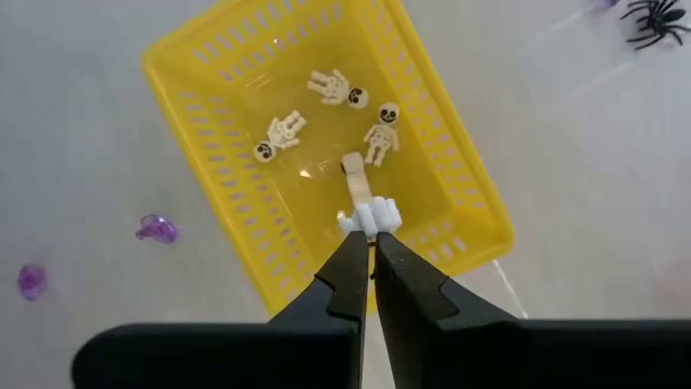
The black spider at 656,22 is at a depth of 18.3 cm.
In camera coordinates, the spot at pixel 167,229 has a depth of 22.0 cm.
Between the spot at pixel 127,299 and the spot at pixel 538,93, the more distant from the lens is the spot at pixel 127,299.
